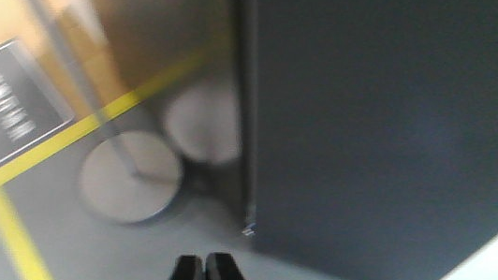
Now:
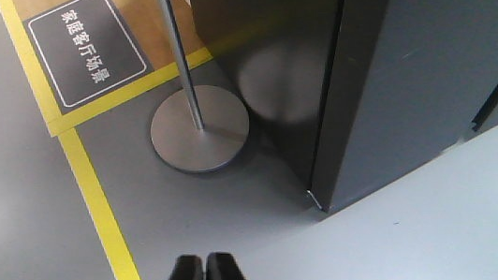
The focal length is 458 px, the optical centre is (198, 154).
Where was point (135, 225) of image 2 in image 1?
out of view
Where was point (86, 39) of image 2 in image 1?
[8, 91]
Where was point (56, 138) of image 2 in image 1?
out of view
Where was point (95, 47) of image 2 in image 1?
[18, 98]
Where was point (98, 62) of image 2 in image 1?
[23, 113]
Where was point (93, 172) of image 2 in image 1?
[23, 234]
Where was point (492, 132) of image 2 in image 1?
hidden
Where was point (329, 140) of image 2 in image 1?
[257, 186]
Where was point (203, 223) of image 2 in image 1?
[144, 275]
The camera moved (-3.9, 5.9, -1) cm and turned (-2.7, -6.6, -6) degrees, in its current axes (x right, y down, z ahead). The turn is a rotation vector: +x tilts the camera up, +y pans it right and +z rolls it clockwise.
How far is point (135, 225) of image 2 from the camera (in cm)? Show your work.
Same point in image 1: out of view, so can't triangulate
Estimated depth ≈ 116.5 cm
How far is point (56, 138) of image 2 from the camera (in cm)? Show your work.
Same point in image 1: out of view, so can't triangulate
Estimated depth ≈ 131.9 cm
